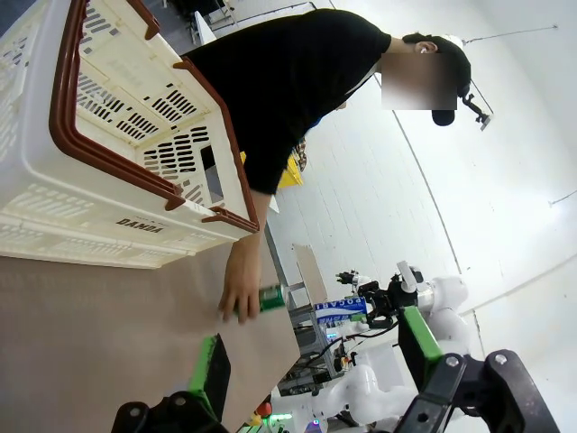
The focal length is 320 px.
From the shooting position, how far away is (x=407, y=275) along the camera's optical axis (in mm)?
759

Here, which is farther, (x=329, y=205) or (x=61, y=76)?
(x=329, y=205)

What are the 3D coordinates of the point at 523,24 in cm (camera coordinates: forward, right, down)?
(382.6, 401.6, -366.7)

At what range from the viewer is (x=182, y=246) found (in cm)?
44.4

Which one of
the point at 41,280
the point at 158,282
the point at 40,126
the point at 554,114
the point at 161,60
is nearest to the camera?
the point at 40,126

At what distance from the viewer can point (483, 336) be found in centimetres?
398.3

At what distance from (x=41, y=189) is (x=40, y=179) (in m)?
0.02

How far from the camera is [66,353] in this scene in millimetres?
290

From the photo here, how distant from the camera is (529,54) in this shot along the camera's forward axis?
12.586 feet

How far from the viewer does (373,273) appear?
15.420ft

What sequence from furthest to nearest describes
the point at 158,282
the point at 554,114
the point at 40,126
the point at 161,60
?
the point at 554,114
the point at 158,282
the point at 161,60
the point at 40,126

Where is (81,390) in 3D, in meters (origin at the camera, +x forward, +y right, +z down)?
(0.289, -0.247, 0.182)

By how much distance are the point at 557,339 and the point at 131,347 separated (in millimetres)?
5348

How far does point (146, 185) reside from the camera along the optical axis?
0.23 meters

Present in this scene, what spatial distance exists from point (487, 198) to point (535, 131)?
1413 millimetres

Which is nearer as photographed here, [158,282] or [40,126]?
[40,126]

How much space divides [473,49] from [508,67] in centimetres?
66.8

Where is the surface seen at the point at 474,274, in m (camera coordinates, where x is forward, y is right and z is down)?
(4.171, 2.584, 0.592)

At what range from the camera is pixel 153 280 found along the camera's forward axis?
1.685ft

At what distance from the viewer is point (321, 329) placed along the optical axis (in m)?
2.73

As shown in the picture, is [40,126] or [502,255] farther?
[502,255]

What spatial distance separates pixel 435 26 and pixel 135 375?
6.14 m

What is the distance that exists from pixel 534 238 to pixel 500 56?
9.912 ft
